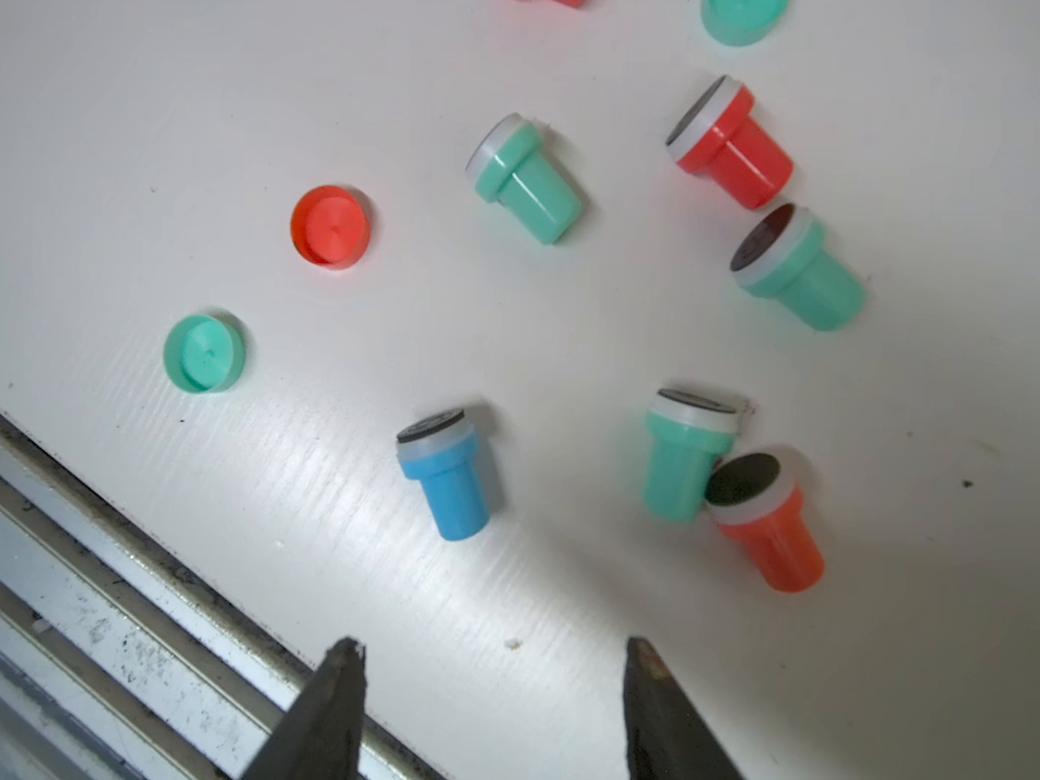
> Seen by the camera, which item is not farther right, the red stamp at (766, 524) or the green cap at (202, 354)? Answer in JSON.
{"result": "the green cap"}
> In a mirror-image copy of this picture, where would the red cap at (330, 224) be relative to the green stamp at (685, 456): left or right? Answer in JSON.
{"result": "right"}
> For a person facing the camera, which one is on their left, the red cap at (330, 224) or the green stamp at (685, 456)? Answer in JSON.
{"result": "the green stamp"}
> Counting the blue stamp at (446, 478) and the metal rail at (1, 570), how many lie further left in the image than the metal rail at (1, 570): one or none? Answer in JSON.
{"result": "none"}
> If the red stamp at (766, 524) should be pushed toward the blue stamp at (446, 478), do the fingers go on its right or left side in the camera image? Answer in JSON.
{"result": "right"}
